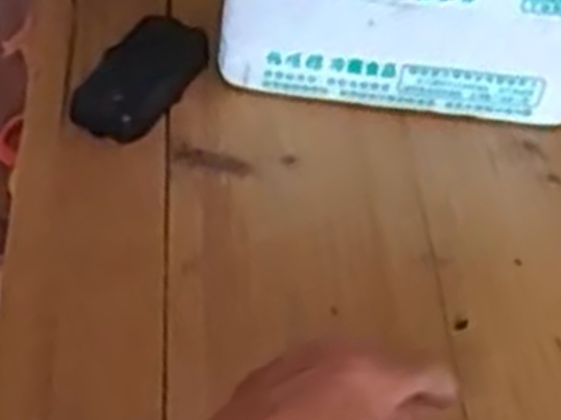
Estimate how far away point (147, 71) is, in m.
0.73
